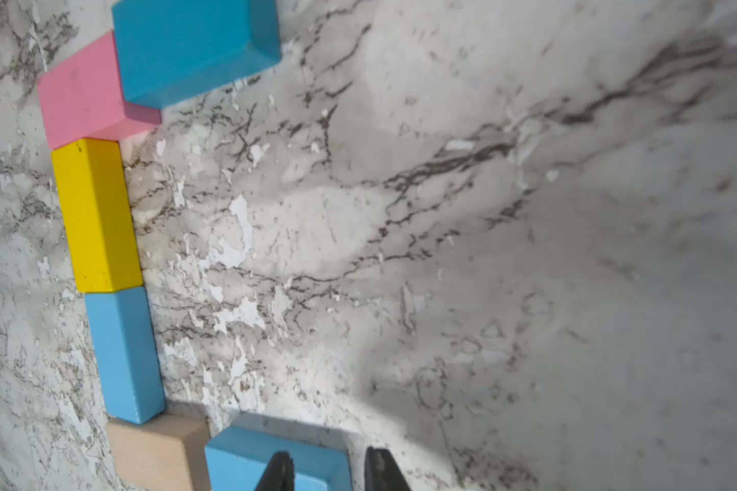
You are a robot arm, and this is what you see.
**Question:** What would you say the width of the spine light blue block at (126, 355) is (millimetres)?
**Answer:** Probably around 29 mm.

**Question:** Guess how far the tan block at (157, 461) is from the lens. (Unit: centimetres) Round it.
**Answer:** I'd say 15 cm.

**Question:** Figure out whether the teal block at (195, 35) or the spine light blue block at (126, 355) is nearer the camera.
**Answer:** Should be the teal block.

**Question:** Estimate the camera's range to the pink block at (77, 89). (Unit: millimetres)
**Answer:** 136 mm or so.

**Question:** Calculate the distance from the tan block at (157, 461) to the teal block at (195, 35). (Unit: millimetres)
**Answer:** It's about 157 mm.

